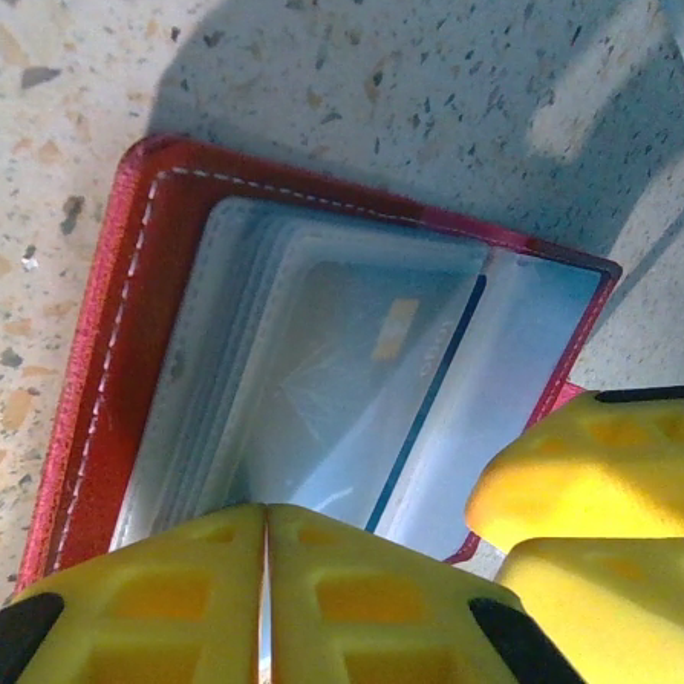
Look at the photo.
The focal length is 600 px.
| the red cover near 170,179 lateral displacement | left: 1 centimeter |
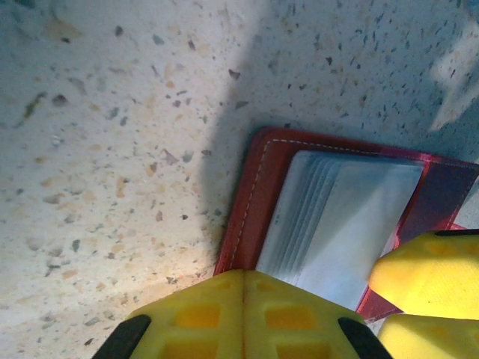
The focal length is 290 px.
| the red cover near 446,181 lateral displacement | right: 11 centimeters |
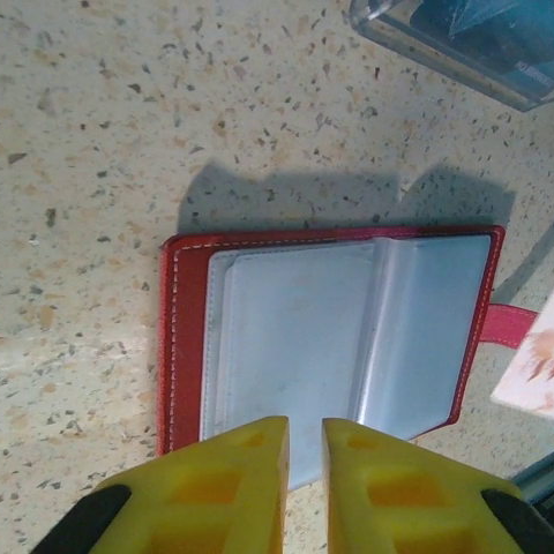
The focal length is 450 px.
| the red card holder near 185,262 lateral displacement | left: 3 centimeters |
